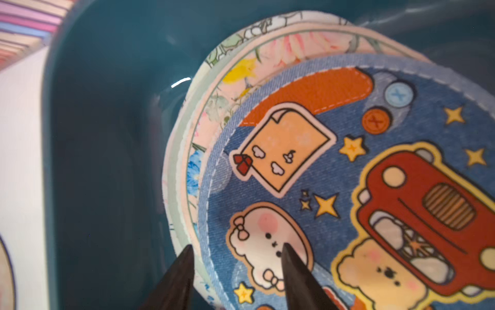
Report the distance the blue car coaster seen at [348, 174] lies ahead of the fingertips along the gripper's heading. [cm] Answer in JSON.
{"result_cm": 1.8}
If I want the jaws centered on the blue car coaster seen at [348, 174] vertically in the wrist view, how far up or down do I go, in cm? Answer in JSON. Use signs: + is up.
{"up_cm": 3.6}
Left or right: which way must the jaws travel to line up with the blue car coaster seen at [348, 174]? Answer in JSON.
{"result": "right"}
